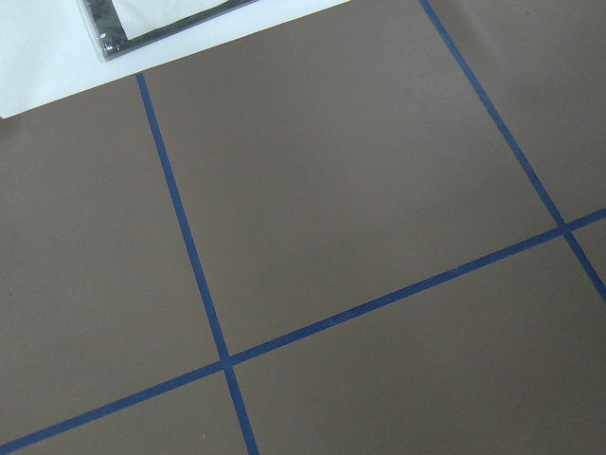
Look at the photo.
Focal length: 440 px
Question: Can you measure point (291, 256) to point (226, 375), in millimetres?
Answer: That's roughly 146 mm.

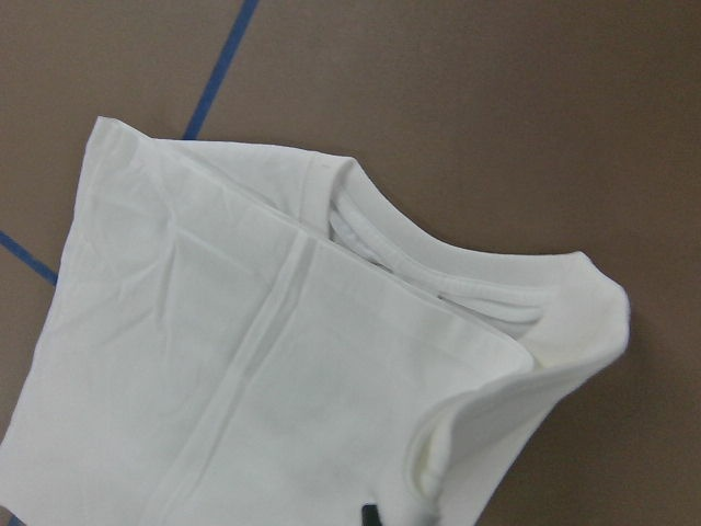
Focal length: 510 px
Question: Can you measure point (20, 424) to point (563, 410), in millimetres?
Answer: That's roughly 421 mm.

